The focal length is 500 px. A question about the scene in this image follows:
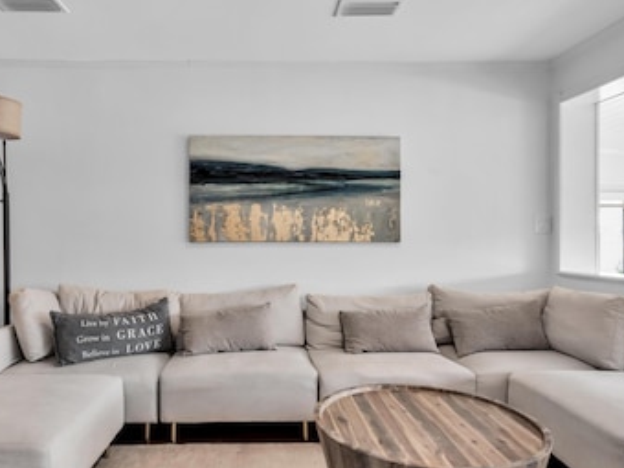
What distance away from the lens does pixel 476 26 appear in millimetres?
3371

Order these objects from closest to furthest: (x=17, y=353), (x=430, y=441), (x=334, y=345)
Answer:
(x=430, y=441)
(x=17, y=353)
(x=334, y=345)

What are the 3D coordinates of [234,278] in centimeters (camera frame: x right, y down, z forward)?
(-61, 35, 379)

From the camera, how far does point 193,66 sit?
3.80m

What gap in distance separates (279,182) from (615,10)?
2327mm

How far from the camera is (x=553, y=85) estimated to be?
13.4ft

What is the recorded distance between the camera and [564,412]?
2.40 m

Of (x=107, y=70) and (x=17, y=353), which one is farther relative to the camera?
(x=107, y=70)

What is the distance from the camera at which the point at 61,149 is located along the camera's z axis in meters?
3.67

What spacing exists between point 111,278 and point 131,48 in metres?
1.67

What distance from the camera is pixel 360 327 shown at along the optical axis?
3326 millimetres

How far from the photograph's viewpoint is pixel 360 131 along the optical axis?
155 inches

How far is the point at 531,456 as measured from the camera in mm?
1610

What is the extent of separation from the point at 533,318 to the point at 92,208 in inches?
127

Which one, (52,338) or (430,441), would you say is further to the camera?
(52,338)

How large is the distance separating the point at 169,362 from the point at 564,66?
352cm

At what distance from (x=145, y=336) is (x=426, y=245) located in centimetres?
220

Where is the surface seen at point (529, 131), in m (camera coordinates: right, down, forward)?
(1.65, -0.78, 4.10)

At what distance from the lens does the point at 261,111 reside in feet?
12.7

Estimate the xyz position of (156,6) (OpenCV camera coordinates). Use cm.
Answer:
(-91, -131, 290)

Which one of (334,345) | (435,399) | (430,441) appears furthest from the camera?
(334,345)

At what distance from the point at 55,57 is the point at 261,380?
2793 mm

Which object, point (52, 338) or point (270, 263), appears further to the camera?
point (270, 263)
